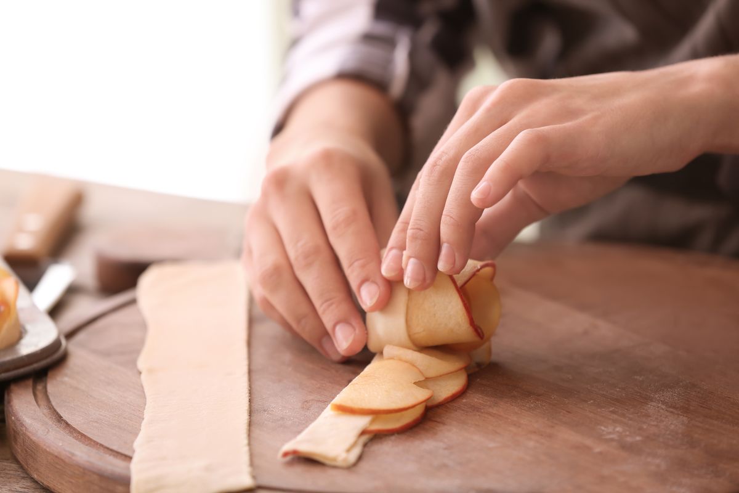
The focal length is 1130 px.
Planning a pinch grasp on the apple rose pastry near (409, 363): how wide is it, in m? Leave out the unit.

0.05

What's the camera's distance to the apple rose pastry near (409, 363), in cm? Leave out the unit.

54

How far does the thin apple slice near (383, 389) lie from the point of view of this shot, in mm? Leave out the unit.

510

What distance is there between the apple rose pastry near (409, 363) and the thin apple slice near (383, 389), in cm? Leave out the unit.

3

